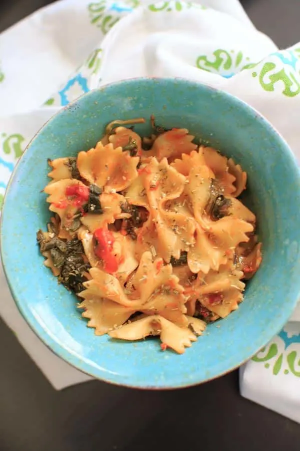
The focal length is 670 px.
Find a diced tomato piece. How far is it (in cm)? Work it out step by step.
Location: (105, 249)
Endpoints: (100, 228), (112, 272)
Apparent span = √((112 − 100)² + (272 − 228)²) = 46 px
Physical span ≈ 2.2 cm
Depth = focal length × physical span / apparent span = 670 × 2.2 / 46 = 32.0 cm
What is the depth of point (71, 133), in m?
0.335
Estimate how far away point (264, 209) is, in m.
0.337
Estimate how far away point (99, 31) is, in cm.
42.9
